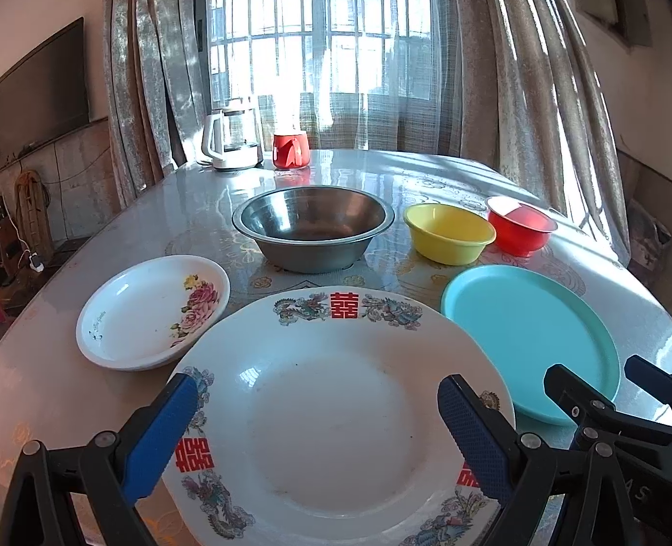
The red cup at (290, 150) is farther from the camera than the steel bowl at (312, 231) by 10 inches.
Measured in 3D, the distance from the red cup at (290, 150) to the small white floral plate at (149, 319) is 21 inches.
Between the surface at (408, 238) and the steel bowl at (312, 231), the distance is 5 inches.
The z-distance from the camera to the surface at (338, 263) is 12 inches.
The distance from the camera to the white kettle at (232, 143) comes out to 27 inches.
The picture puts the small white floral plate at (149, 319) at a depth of 9 inches.
